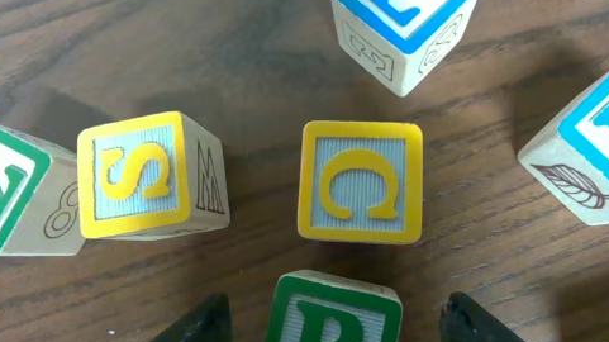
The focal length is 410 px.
Measure the width of the yellow cube at <361, 156> from the image. Use cm. Answer in JSON.
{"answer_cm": 3.0}

For the log: distance between the yellow cube at <361, 156> and the green cube at <336, 314>, in cm? Answer in JSON.
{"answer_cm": 3.8}

Let me know the depth of the green cube at <336, 314>. Use cm. Answer in JSON.
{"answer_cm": 9.6}

How far away from the viewer does the yellow cube at <361, 156> sit, in cm? Answer in JSON.
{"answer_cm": 10.2}

